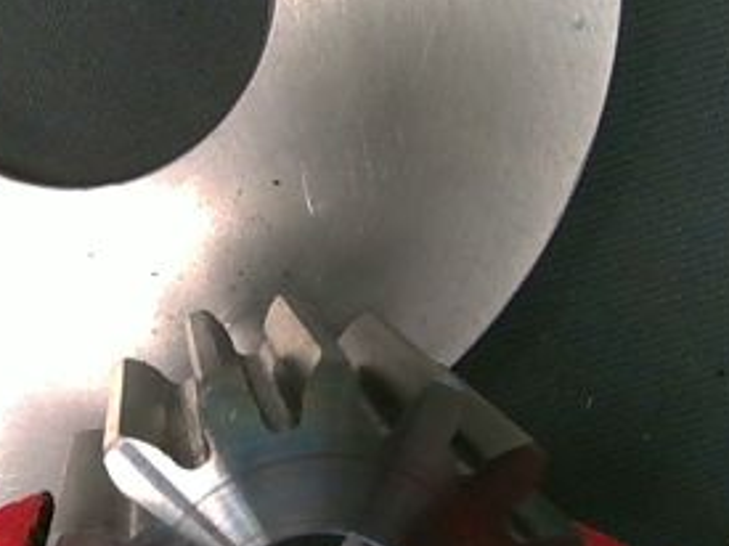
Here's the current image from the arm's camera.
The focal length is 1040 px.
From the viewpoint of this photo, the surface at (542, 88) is 5 in away.
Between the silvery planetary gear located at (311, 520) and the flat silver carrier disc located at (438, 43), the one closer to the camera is the silvery planetary gear.
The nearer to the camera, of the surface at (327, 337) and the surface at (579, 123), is the surface at (327, 337).
